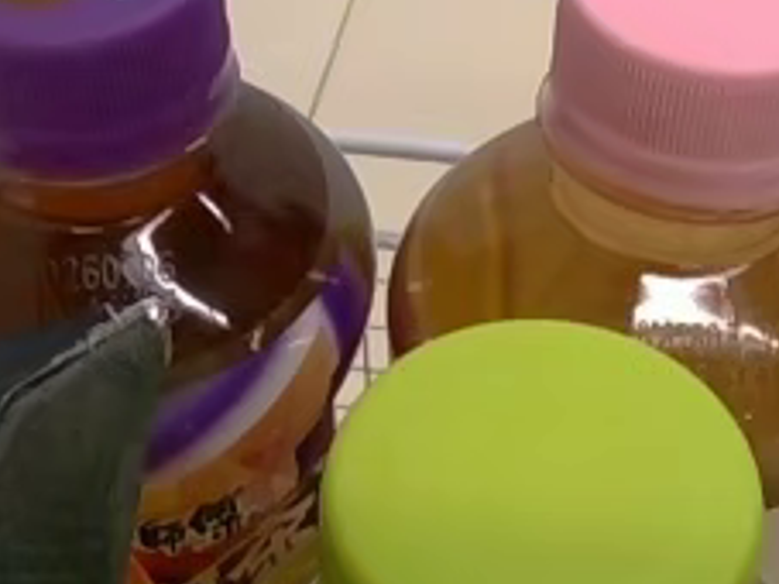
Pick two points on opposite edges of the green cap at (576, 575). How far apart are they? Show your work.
Physical span ≈ 2.6 cm
Edge pixels: (320, 575), (760, 575)
Apparent span = 760 − 320 = 440 px
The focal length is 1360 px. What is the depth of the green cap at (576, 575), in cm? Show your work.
Distance = focal length × physical span ÷ apparent span = 1360 × 2.6 ÷ 440 = 8.0 cm
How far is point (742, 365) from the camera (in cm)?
14.1
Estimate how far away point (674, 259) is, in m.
0.140
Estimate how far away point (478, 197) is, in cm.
15.6
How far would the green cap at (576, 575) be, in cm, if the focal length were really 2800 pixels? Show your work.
Distance = focal length × physical span ÷ apparent span = 2800 × 2.6 ÷ 440 = 16.5 cm
